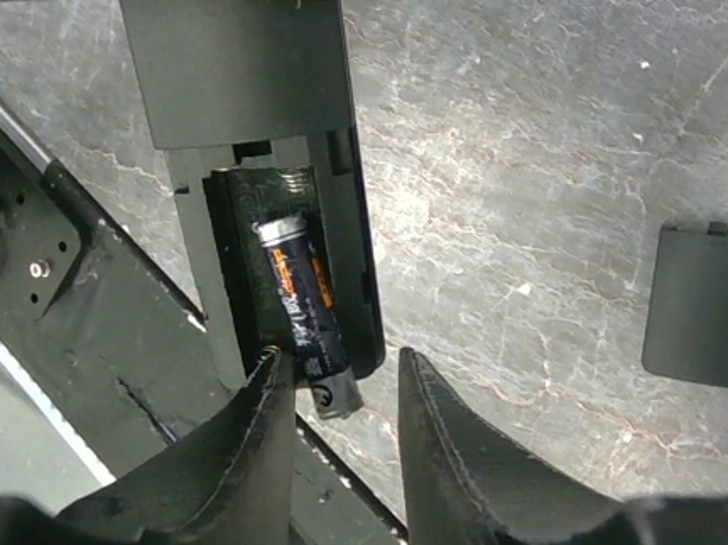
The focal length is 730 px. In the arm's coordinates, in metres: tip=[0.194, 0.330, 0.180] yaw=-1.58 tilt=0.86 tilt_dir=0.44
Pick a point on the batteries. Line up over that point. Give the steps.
Batteries: pixel (301, 297)
Spot straight below the gripper: (350, 364)
Error right in the picture ~ -0.006 m
Error up in the picture ~ 0.014 m
Picture right, in the arm's axes = (cos(yaw), sin(yaw)) = (cos(-1.58), sin(-1.58)) = (-0.009, -1.000)
Picture up, in the arm's axes = (-sin(yaw), cos(yaw)) = (1.000, -0.009)
Move = error right * picture right + error up * picture up = -0.006 * (-0.009, -1.000) + 0.014 * (1.000, -0.009) = (0.014, 0.006) m
Goal = tip + move = (0.194, 0.330) + (0.014, 0.006) = (0.208, 0.336) m
Length of the move = sqrt(0.014**2 + 0.006**2) = 0.015 m
Lined up to begin with (within 0.02 m)? 0.015 < 0.02, so yes
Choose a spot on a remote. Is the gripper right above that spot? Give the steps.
Remote: pixel (257, 78)
Spot straight below the gripper: (350, 364)
Error right in the picture ~ -0.007 m
Error up in the picture ~ 0.055 m
Picture right, in the arm's axes = (cos(yaw), sin(yaw)) = (cos(-1.58), sin(-1.58)) = (-0.009, -1.000)
Picture up, in the arm's axes = (-sin(yaw), cos(yaw)) = (1.000, -0.009)
Move = error right * picture right + error up * picture up = -0.007 * (-0.009, -1.000) + 0.055 * (1.000, -0.009) = (0.055, 0.007) m
Goal = tip + move = (0.194, 0.330) + (0.055, 0.007) = (0.249, 0.337) m
Length of the move = sqrt(0.055**2 + 0.007**2) = 0.055 m
Lined up (within 0.02 m)? 0.055 >= 0.02, so no
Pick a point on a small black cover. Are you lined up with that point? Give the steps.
Small black cover: pixel (706, 304)
Spot straight below the gripper: (350, 364)
Error right in the picture ~ 0.066 m
Error up in the picture ~ -0.007 m, ignoring height (the point only appears above the landing spot because of the viewpoint)
Picture right, in the arm's axes = (cos(yaw), sin(yaw)) = (cos(-1.58), sin(-1.58)) = (-0.009, -1.000)
Picture up, in the arm's axes = (-sin(yaw), cos(yaw)) = (1.000, -0.009)
Move = error right * picture right + error up * picture up = 0.066 * (-0.009, -1.000) + (-0.007) * (1.000, -0.009) = (-0.008, -0.066) m
Goal = tip + move = (0.194, 0.330) + (-0.008, -0.066) = (0.186, 0.264) m
Length of the move = sqrt((-0.008)**2 + (-0.066)**2) = 0.066 m
Lined up (within 0.02 m)? 0.066 >= 0.02, so no
